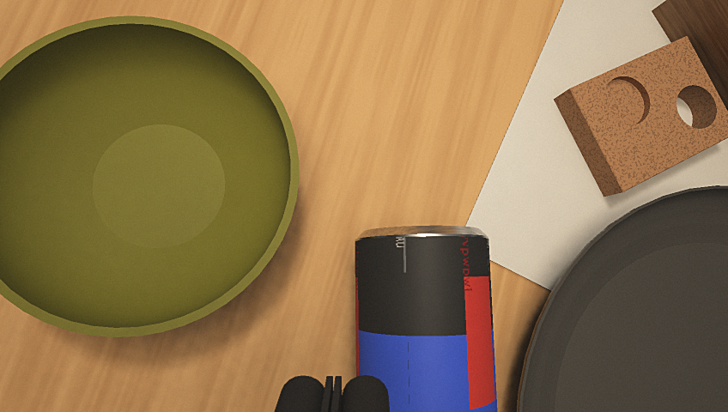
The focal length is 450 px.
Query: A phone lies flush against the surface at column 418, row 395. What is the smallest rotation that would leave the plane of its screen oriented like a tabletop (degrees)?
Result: 22°
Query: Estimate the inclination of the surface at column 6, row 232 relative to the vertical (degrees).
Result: 32°
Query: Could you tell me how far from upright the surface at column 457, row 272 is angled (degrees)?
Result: 79°
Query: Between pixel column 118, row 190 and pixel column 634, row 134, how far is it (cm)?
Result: 29.6cm
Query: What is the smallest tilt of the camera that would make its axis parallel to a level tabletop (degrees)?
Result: 78°
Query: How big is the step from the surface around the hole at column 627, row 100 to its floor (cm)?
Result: 0.5cm
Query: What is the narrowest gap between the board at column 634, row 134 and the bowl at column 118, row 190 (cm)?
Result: 16.8cm
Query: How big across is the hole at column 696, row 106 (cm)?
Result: 2.8cm
